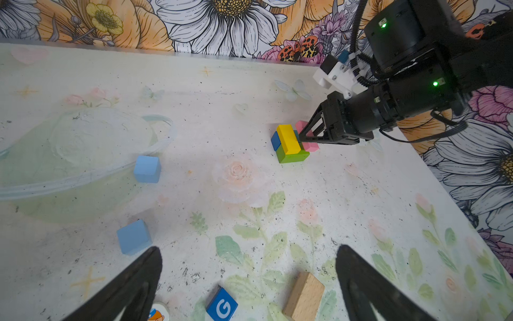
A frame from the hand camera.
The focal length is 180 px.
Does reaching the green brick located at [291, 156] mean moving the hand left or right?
right
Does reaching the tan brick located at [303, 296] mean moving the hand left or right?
right
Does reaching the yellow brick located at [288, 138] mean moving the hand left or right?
right
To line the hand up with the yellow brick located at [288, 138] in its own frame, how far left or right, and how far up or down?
right: 8.1 cm and down: 4.8 cm
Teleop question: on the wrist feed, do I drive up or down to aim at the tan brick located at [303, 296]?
down
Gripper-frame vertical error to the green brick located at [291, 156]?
down: 8.0 cm
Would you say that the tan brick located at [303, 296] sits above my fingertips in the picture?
no
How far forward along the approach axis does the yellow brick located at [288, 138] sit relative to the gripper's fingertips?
27.6 cm
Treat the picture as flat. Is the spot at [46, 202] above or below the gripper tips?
above
